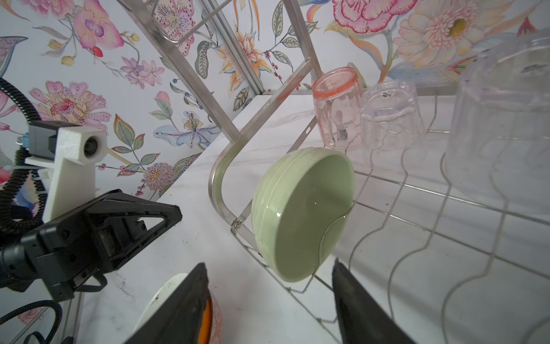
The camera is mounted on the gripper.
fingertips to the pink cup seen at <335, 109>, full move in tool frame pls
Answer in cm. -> The fingertips need to go 9.3 cm right, 3.2 cm up and 19.3 cm forward.
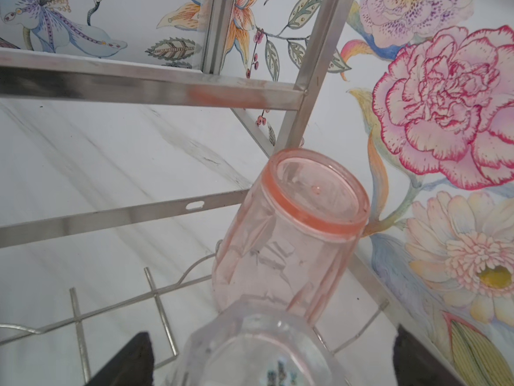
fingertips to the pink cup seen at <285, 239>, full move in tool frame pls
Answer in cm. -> The fingertips need to go 0.8 cm right, 0.4 cm up and 4.6 cm forward.
